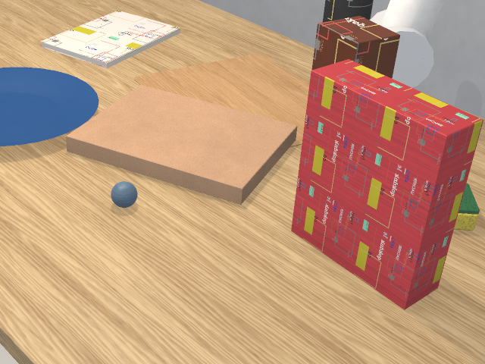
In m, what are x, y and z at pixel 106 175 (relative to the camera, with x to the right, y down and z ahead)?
(-0.174, -0.008, 0.931)

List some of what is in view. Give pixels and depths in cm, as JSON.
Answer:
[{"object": "box", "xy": [382, 178], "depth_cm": 71.6}, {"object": "ball", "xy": [123, 194], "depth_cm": 85.3}]

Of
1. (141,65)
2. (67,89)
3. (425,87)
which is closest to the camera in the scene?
(67,89)

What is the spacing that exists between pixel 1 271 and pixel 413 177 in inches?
16.95

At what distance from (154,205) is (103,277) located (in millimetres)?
143

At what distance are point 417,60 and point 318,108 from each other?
30.9cm

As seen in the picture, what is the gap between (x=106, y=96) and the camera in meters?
1.12

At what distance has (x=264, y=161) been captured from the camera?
938 mm

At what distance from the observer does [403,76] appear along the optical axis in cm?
101.5

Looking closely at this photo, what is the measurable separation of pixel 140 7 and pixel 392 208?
92.7 cm

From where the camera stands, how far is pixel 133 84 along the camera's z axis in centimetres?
116.8

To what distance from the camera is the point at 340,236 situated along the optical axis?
790 millimetres

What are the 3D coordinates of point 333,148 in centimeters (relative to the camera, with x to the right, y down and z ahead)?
(9.4, -3.5, 75.7)

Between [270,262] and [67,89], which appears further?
[67,89]

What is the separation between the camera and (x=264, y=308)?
73.8 cm

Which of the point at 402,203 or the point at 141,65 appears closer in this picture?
the point at 402,203

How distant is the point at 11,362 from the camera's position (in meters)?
1.81

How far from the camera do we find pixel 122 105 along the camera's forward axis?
1.05m
